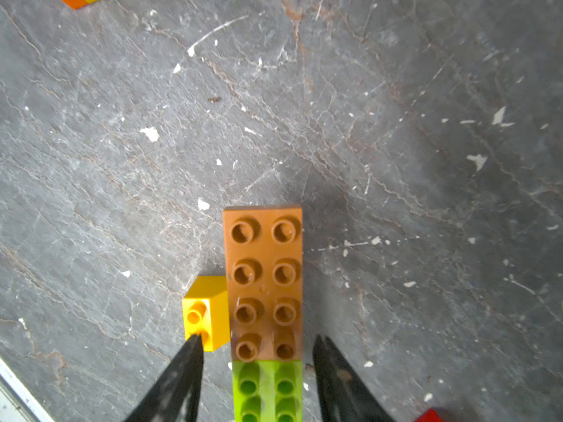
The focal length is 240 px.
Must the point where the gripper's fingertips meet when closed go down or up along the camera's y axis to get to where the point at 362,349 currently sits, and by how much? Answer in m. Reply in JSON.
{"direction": "down", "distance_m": 0.039}

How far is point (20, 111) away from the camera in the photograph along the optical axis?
0.134 metres

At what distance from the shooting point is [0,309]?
15.6 centimetres

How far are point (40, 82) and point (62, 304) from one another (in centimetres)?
13.8

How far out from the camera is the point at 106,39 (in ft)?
0.424

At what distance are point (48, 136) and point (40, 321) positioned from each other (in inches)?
4.91

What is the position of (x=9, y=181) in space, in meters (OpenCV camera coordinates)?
(-0.179, -0.018, 0.141)

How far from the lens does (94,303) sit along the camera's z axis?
0.158 meters

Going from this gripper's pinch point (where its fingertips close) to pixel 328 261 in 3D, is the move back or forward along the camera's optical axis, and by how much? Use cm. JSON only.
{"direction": "forward", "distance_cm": 6.3}

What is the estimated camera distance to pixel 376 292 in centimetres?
16.3

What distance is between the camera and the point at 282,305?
9.5 centimetres

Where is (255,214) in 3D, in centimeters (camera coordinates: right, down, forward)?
(-1.0, 0.1, 9.1)

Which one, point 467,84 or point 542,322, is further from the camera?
point 542,322

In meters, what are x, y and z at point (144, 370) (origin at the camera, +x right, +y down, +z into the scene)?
(-0.102, 0.111, 0.168)

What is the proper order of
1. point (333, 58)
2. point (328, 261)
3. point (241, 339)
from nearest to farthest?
point (241, 339) < point (333, 58) < point (328, 261)

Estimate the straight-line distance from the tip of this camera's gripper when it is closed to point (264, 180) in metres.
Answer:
0.086

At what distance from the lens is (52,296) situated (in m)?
0.156

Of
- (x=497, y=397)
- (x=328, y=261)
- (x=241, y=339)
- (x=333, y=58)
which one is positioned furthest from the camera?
(x=497, y=397)

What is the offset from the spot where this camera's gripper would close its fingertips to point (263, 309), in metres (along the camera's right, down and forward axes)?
(0.000, -0.013, 0.003)

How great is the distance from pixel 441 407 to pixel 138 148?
0.876ft

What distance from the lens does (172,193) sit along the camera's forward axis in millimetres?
146

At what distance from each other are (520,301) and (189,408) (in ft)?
0.675

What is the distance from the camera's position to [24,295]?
6.09 inches

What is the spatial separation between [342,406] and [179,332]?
0.445ft

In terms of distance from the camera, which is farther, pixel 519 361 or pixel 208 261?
pixel 519 361

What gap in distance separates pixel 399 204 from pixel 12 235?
257mm

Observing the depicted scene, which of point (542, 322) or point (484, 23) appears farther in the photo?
point (542, 322)
